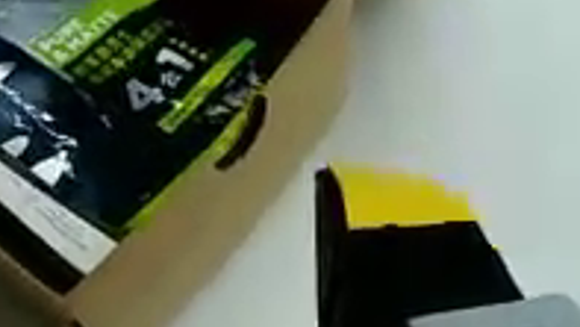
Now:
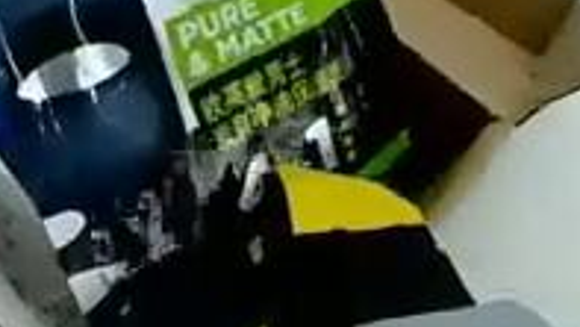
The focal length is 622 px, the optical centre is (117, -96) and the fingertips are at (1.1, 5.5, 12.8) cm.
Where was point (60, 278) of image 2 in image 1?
[27, 171]
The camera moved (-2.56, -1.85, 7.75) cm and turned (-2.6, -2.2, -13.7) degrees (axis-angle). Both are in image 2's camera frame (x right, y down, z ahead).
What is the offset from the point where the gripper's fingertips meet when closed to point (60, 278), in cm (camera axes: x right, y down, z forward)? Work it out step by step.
In image 1: (27, 171)
Lens distortion: too large to triangulate
Estimated depth ~ 13.3 cm
Right of the camera ~ -1.4 cm
Down from the camera ~ 9.2 cm
From the fingertips = (right, down, depth) - fingertips = (-1.4, 9.2, 13.3) - (1.1, 5.5, 12.8) = (-2.5, 3.7, 0.5) cm
Between the fingers? no
